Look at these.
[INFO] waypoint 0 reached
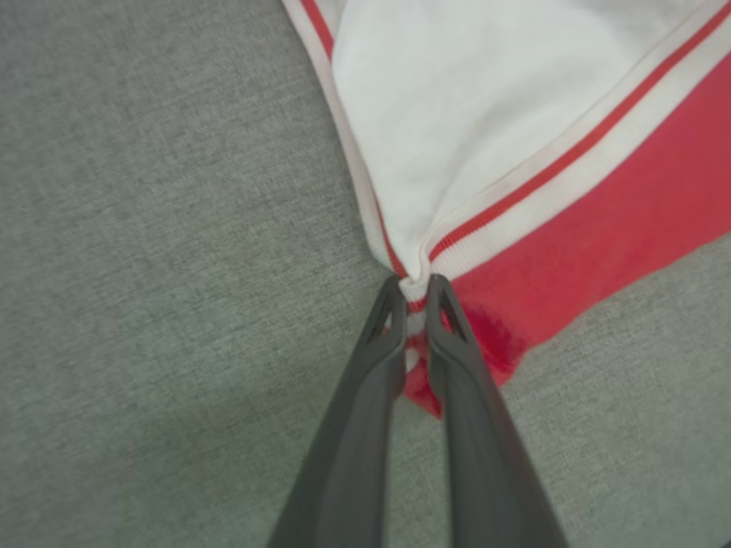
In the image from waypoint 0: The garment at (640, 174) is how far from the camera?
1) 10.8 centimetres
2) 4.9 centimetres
1) 10.8 centimetres

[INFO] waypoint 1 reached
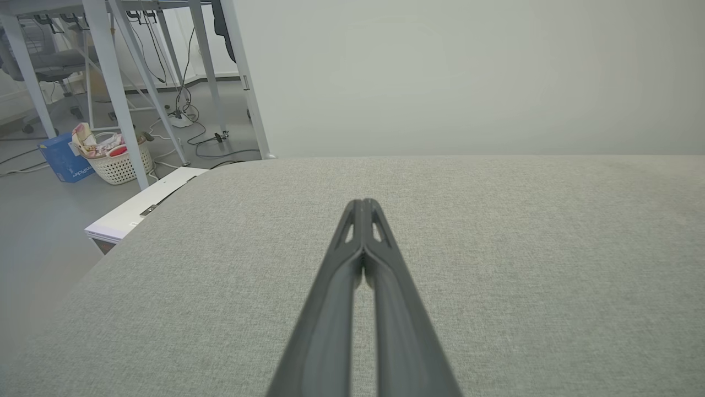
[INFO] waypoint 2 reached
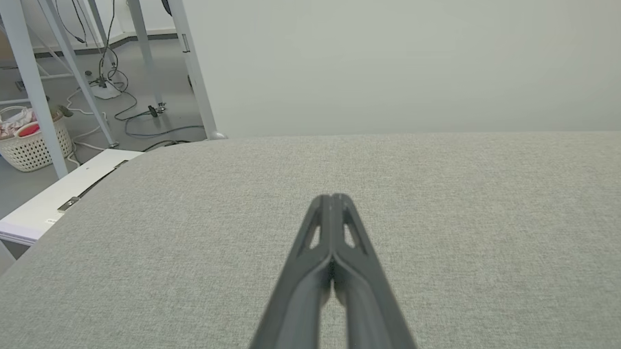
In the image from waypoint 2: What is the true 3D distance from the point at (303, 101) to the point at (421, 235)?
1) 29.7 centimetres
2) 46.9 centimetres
2) 46.9 centimetres

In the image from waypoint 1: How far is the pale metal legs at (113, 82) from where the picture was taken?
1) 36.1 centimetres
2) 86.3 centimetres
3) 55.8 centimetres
2) 86.3 centimetres

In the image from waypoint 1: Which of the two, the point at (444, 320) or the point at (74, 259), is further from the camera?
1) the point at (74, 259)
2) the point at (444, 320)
1) the point at (74, 259)

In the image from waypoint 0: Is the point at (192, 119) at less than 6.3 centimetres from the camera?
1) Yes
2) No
2) No

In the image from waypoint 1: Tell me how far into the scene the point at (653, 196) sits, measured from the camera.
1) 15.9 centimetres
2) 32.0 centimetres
2) 32.0 centimetres

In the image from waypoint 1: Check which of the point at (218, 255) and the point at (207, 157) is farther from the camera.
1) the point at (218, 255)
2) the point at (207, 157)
2) the point at (207, 157)

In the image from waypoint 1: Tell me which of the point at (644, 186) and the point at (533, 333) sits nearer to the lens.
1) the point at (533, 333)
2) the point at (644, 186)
1) the point at (533, 333)

